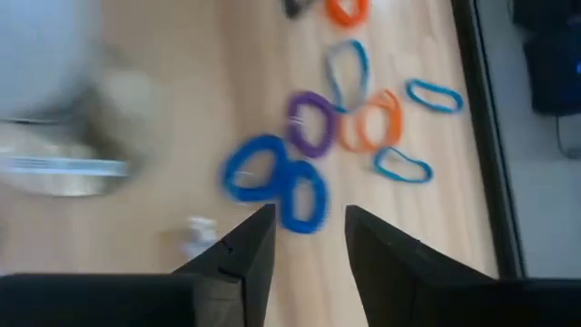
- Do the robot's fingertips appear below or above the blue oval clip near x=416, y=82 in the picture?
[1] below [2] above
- 1
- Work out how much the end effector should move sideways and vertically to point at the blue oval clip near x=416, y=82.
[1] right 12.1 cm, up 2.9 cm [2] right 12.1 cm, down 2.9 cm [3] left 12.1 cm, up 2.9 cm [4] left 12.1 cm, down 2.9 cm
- 1
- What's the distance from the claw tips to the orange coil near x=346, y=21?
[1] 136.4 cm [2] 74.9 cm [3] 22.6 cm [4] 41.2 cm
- 3
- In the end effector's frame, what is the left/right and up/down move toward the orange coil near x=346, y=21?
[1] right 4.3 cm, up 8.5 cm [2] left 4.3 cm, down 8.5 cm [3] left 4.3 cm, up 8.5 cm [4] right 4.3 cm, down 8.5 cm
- 1
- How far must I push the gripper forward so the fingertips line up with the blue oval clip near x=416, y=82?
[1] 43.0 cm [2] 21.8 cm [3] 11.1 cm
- 2
